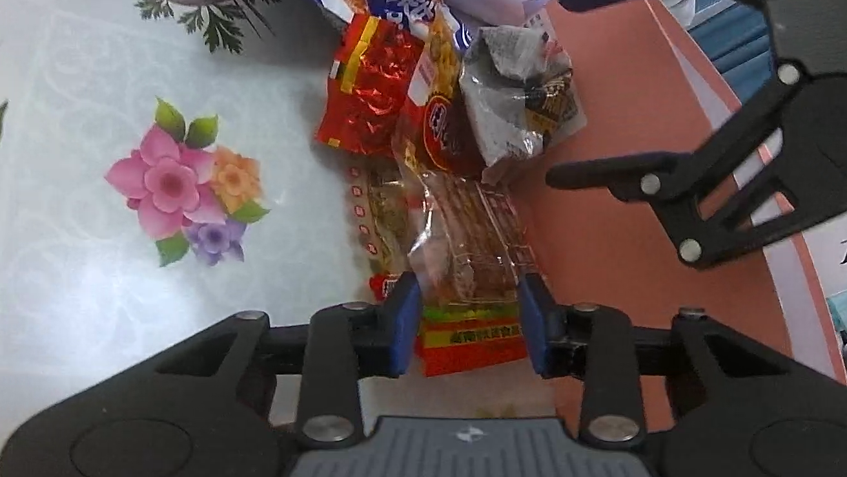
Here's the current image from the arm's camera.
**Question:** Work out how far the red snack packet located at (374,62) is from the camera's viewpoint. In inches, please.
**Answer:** Estimated at 7.1 inches.

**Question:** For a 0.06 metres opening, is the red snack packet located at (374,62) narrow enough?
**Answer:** yes

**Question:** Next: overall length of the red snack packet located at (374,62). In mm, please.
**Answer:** Roughly 53 millimetres at its longest.

